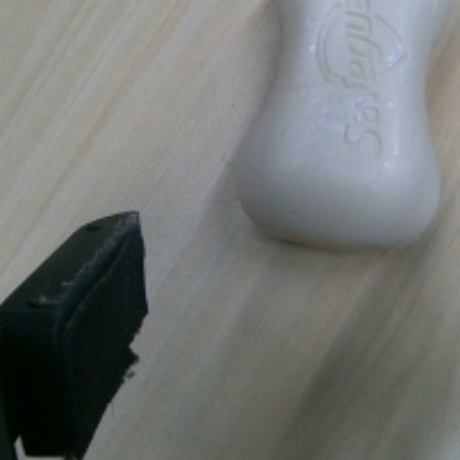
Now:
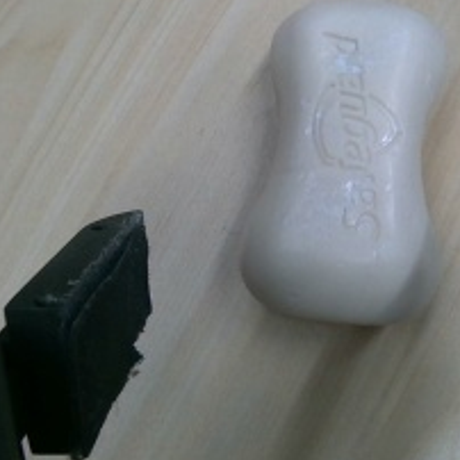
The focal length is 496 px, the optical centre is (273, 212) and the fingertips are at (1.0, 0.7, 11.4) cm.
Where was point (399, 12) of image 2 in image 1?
out of view
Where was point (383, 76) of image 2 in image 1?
out of view
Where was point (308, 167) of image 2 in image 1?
[310, 84]
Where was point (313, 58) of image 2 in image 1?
out of view
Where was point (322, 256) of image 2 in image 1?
[322, 171]
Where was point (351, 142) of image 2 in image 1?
[356, 61]
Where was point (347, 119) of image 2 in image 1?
[352, 39]
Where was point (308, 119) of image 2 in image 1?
[312, 38]
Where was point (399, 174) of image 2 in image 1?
[403, 94]
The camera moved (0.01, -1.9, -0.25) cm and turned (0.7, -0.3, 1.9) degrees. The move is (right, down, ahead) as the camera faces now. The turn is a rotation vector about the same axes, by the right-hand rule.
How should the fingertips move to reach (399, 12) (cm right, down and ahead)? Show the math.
Match in image 1: out of view, so can't triangulate
Estimated depth ≈ 13.8 cm
Right of the camera = (x - centre x) * depth / focal length = (399 - 273) * 13.8 / 496 = 3.5 cm
Down from the camera = (y - centre y) * depth / focal length = (12 - 212) * 13.8 / 496 = -5.6 cm
Offset = (right, down, depth) - fingertips = (3.5, -5.6, 13.8) - (1.0, 0.7, 11.4) = (2.5, -6.3, 2.4) cm
If I closed now, would that point be between the fingertips? no
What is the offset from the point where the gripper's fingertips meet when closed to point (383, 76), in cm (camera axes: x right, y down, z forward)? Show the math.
Match in image 1: out of view, so can't triangulate
Estimated depth ≈ 13.1 cm
Right of the camera = (x - centre x) * depth / focal length = (383 - 273) * 13.1 / 496 = 2.9 cm
Down from the camera = (y - centre y) * depth / focal length = (76 - 212) * 13.1 / 496 = -3.6 cm
Offset = (right, down, depth) - fingertips = (2.9, -3.6, 13.1) - (1.0, 0.7, 11.4) = (1.9, -4.3, 1.7) cm
If I closed now, would that point be between the fingertips? no
